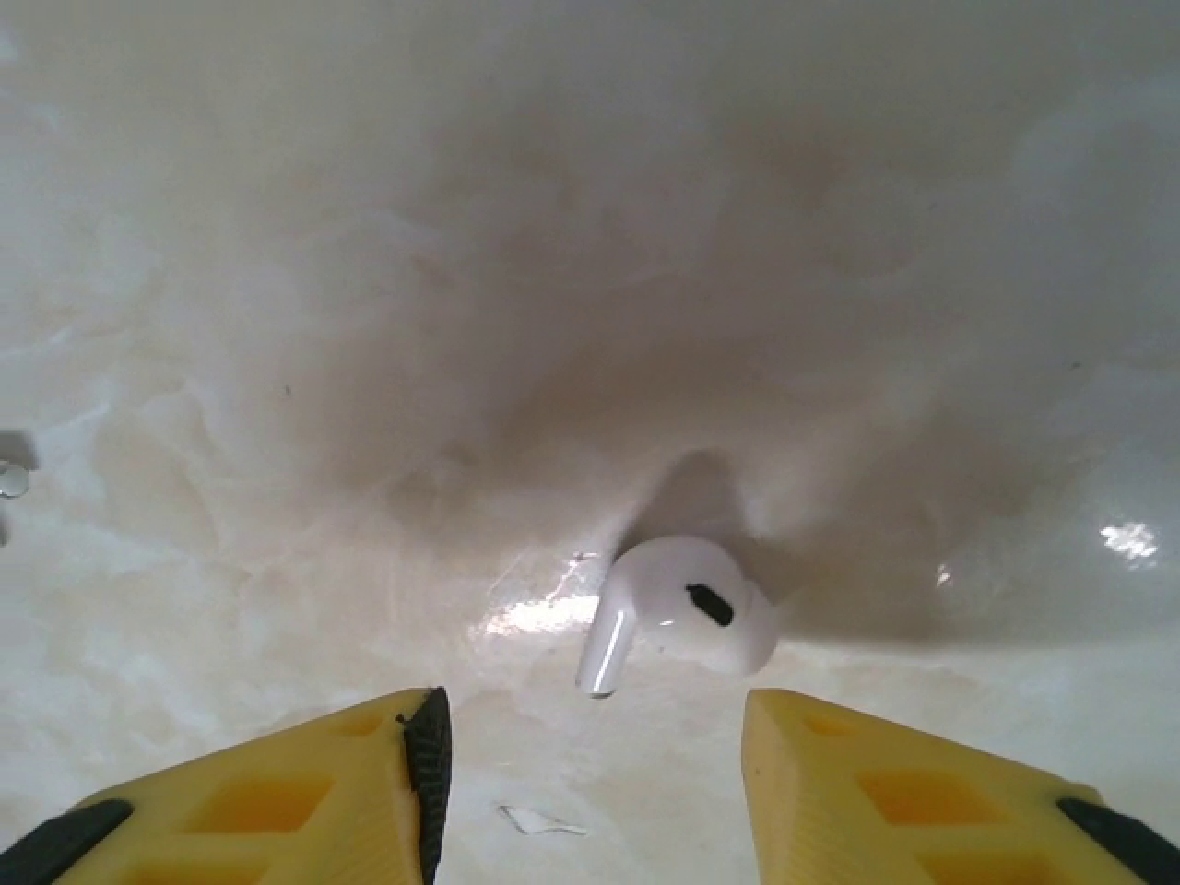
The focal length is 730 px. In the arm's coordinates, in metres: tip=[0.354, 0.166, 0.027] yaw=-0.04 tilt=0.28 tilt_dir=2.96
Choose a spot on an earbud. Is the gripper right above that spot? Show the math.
Earbud: pixel (677, 589)
Where the gripper would land: (620, 654)
Error right in the picture ≈ 0.008 m
Error up in the picture ≈ 0.016 m
Picture right, in the arm's axes = (cos(yaw), sin(yaw)) = (cos(-0.04), sin(-0.04)) = (0.999, -0.040)
Picture up, in the arm's axes = (-sin(yaw), cos(yaw)) = (0.040, 0.999)
Move = error right × picture right + error up × picture up = 0.008 × (0.999, -0.040) + 0.016 × (0.040, 0.999) = (0.009, 0.016) m
New position = tip + move = (0.354, 0.166) + (0.009, 0.016) = (0.363, 0.182) m
Distance to move = √(0.009² + 0.016²) = 0.018 m
Lined up (within 0.02 m)? 0.018 < 0.02, so yes
